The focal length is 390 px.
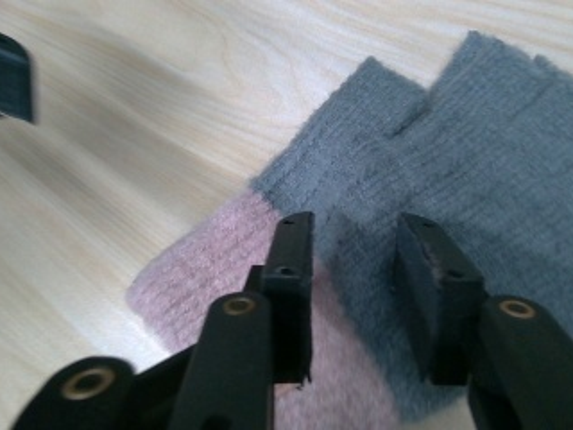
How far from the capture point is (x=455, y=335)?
0.225 feet

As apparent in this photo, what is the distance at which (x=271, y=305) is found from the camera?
6.9 centimetres

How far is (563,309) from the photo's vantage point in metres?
0.088

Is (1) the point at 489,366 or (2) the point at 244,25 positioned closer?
(1) the point at 489,366

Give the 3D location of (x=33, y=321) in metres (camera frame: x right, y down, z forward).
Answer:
(-0.116, 0.049, 0.187)

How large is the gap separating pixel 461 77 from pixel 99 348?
0.574 ft

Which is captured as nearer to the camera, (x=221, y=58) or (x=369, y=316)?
(x=369, y=316)

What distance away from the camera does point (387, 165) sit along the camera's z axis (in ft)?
0.360

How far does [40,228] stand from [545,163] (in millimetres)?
214

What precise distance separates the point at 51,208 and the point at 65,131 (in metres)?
0.041

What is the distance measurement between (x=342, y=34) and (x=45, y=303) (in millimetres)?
180

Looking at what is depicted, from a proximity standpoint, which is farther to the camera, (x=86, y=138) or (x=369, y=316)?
(x=86, y=138)

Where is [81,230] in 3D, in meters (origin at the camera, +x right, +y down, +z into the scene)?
(-0.096, 0.007, 0.190)

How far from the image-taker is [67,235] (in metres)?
0.192

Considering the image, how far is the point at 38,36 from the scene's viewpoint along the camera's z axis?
0.759 feet

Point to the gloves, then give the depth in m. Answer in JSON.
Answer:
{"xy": [518, 180], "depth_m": 0.095}

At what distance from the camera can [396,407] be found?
8.8cm

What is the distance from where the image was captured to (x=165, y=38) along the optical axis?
19.9cm
